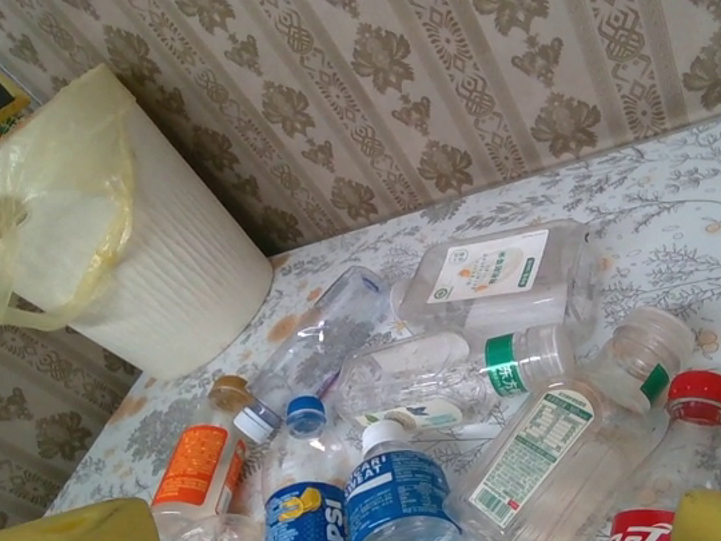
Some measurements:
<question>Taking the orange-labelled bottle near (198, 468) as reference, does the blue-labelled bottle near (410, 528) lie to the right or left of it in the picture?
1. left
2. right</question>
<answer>2</answer>
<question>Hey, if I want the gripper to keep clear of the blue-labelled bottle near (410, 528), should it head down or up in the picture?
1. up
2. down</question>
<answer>1</answer>
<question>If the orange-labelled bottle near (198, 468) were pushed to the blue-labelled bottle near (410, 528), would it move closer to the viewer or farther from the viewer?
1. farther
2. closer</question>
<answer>2</answer>
